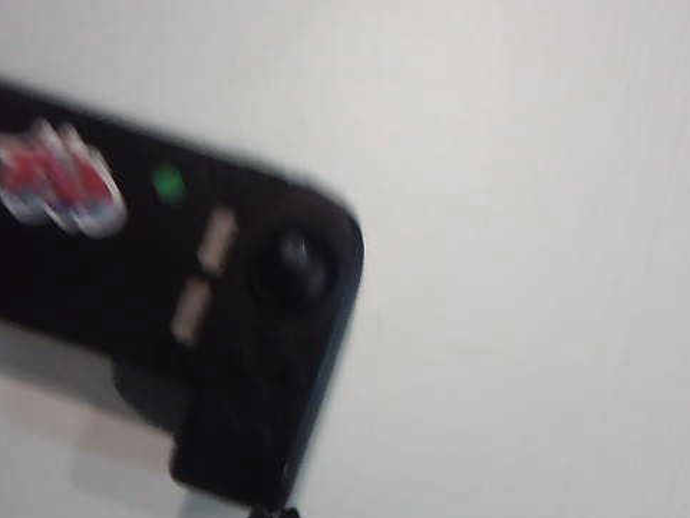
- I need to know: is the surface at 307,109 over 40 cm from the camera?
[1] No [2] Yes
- 1
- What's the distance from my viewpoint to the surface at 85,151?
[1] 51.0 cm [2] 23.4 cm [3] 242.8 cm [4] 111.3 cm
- 2
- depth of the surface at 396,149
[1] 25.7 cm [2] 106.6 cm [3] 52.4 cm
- 1
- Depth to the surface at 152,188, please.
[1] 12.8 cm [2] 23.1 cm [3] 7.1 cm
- 2
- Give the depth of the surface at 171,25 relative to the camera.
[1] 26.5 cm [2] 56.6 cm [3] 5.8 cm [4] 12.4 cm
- 1
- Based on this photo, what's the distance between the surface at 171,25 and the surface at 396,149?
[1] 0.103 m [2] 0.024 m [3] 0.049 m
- 1
